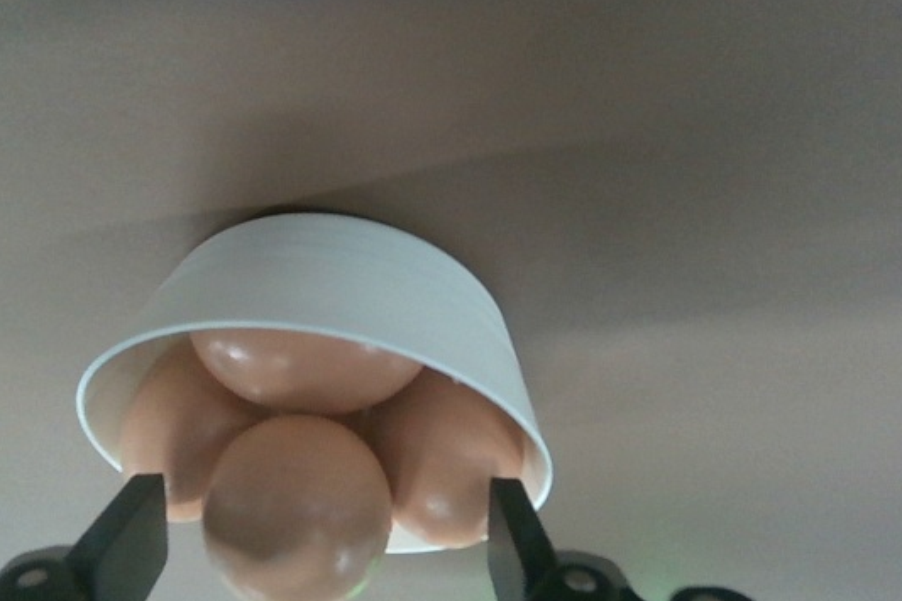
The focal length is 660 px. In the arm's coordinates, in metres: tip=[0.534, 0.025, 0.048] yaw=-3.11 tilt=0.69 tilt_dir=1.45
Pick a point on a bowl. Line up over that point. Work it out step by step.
Bowl: at (337, 286)
Going straight down, the gripper lands at: (359, 339)
Offset right in the picture: about 0.001 m
Offset up in the picture: about 0.062 m
Picture right, in the arm's axes = (cos(yaw), sin(yaw)) = (cos(-3.11), sin(-3.11)) = (-1.000, -0.032)
Picture up, in the arm's axes = (-sin(yaw), cos(yaw)) = (0.032, -1.000)
Move = offset right * picture right + offset up * picture up = 0.001 * (-1.000, -0.032) + 0.062 * (0.032, -1.000) = (0.001, -0.062) m
Target = tip + move = (0.534, 0.025) + (0.001, -0.062) = (0.535, -0.037) m
Length of the move = sqrt(0.001^2 + (-0.062)^2) = 0.062 m
Lined up to begin with (within 0.02 m)? 0.062 >= 0.02, so no
